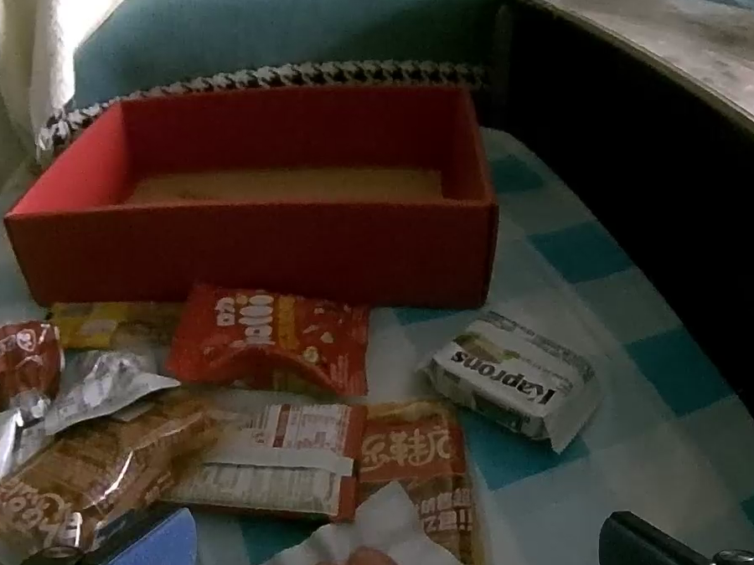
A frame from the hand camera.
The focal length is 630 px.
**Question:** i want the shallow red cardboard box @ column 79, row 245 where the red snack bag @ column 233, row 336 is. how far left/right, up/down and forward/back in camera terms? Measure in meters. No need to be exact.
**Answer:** right by 0.10 m, down by 0.05 m, back by 0.01 m

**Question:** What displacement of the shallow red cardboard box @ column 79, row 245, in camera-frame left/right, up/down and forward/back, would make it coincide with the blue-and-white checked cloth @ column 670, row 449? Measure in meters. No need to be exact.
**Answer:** right by 0.32 m, down by 0.11 m, back by 0.03 m

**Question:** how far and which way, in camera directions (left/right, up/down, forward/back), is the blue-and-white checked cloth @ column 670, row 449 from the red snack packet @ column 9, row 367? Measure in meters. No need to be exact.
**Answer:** right by 0.34 m, down by 0.04 m, forward by 0.00 m

